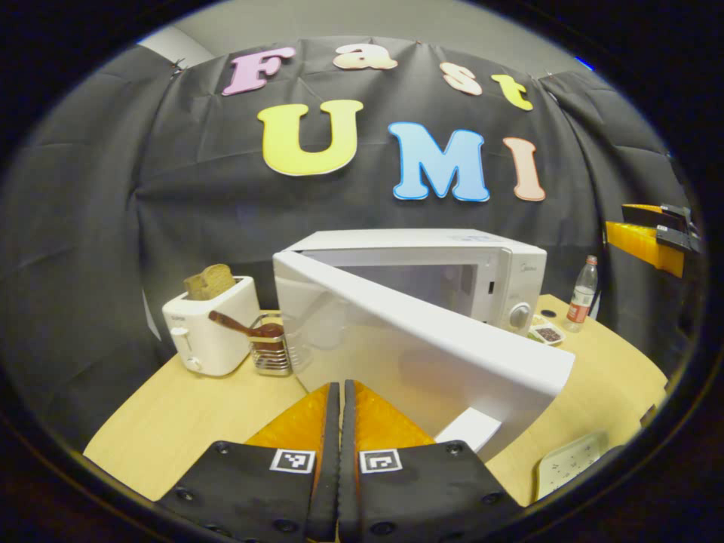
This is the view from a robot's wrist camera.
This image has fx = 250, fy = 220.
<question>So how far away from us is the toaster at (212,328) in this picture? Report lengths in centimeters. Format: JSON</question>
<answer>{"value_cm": 36.4}</answer>
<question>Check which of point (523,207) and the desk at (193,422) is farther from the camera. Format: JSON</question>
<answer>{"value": "point (523,207)"}</answer>
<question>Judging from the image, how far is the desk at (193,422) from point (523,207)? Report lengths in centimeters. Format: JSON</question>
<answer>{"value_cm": 120.7}</answer>
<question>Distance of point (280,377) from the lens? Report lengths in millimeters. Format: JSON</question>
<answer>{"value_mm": 418}</answer>
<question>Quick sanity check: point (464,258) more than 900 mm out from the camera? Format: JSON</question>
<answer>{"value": false}</answer>
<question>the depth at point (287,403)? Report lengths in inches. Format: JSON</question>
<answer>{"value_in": 13.6}</answer>
